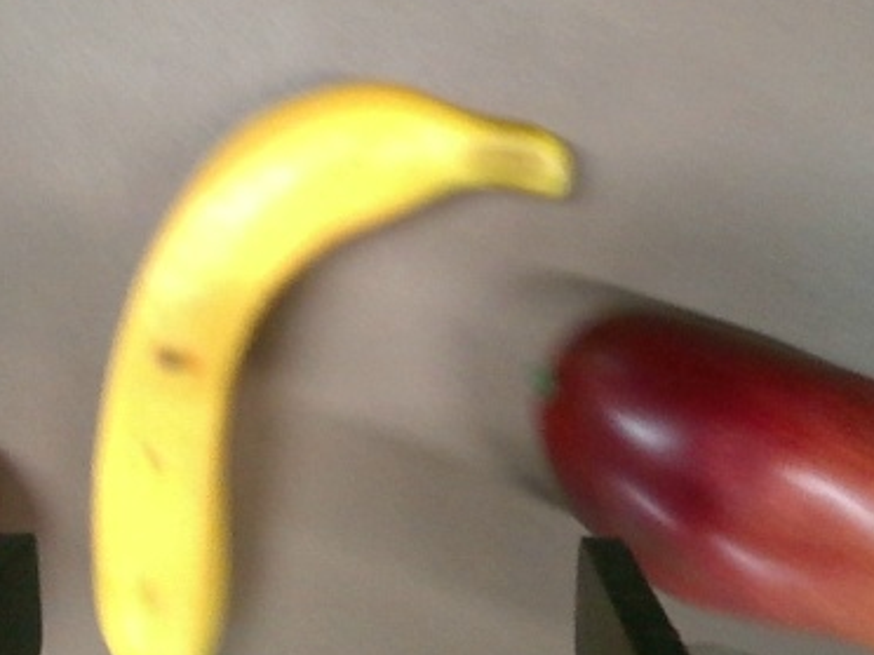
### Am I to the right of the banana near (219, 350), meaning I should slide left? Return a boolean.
true

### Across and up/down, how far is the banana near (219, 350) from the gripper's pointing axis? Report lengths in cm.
To center the banana near (219, 350) on the tool axis, the gripper moves 2.7 cm to the left and 2.8 cm up.

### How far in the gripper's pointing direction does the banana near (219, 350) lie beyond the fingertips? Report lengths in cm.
The fingertips would draw level with the banana near (219, 350) after a forward move of 7.1 cm.

